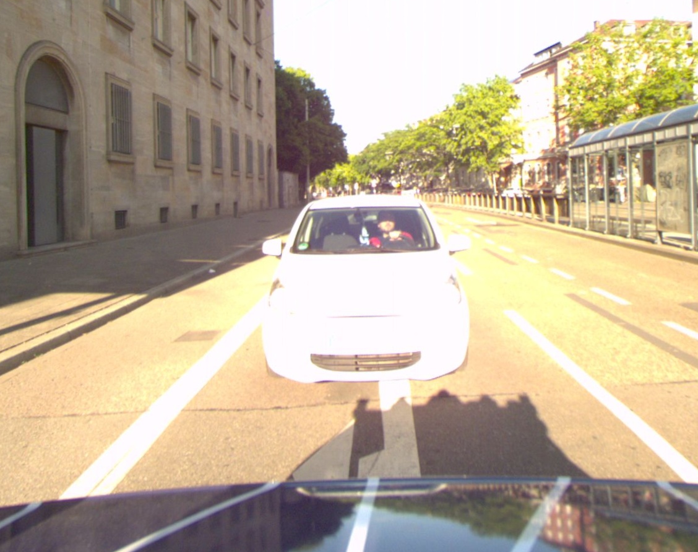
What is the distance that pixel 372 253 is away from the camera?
19.7 ft

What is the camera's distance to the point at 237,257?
14071 mm

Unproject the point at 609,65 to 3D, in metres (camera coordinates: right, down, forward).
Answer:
(19.65, -15.77, 39.69)

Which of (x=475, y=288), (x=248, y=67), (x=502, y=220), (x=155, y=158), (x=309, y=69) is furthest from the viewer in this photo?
(x=309, y=69)

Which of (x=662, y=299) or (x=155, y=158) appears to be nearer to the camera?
(x=662, y=299)

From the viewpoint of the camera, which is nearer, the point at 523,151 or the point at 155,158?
the point at 155,158

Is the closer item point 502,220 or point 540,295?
point 540,295

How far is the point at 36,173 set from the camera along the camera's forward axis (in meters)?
12.8

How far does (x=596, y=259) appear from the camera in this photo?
11774mm

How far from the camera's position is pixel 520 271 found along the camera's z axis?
421 inches

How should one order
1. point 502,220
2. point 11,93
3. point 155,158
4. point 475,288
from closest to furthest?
point 475,288 → point 11,93 → point 155,158 → point 502,220

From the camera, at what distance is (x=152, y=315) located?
27.5 feet

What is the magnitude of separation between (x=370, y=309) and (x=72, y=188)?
12.5 meters

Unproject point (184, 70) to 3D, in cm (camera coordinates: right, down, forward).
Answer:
(-636, -796, 2118)

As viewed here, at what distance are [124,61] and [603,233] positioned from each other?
49.6ft

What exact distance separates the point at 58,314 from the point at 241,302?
8.11ft

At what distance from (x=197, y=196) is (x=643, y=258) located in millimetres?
17259

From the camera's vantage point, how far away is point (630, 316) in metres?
6.90

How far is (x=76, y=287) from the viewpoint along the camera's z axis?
31.6ft

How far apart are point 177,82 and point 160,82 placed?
66.6 inches

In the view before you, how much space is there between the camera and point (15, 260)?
11862mm

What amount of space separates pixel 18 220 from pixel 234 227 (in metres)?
11.6

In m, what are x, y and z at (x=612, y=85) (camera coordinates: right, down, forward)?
(19.18, -13.83, 38.53)
